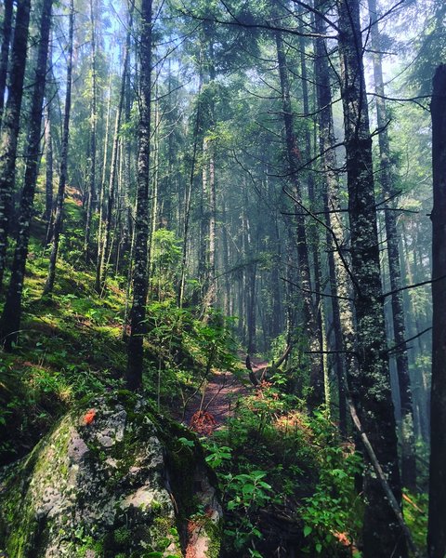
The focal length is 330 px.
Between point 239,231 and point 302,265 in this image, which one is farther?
point 239,231

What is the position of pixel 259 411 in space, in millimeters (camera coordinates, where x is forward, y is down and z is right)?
(7816, 3172, 879)

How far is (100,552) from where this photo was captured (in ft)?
8.42

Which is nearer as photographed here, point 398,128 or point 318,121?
point 318,121

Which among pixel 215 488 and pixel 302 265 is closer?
pixel 215 488

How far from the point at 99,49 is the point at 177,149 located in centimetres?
1171

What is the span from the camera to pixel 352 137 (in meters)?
4.01

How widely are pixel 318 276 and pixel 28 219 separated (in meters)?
8.80

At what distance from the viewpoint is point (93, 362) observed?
9.12 metres

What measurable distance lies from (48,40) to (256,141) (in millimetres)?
11019

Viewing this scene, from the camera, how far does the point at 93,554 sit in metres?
2.54

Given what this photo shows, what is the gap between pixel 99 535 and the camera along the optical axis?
2.65 metres

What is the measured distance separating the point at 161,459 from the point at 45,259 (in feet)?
44.4

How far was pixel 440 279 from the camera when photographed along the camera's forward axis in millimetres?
3506

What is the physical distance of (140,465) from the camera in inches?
119

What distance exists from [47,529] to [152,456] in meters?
0.95

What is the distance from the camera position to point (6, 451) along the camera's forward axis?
442 cm

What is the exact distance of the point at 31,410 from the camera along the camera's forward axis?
537cm

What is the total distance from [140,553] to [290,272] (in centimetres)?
2243

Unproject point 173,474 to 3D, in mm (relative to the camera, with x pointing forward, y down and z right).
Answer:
(3357, 2013, -512)

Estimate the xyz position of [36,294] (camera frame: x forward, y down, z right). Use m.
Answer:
(10.91, 0.51, -6.23)

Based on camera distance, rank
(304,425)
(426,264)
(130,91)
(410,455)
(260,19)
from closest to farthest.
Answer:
(304,425)
(410,455)
(260,19)
(130,91)
(426,264)

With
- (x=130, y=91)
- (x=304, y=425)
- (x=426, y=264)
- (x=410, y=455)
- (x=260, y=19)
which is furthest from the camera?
(x=426, y=264)
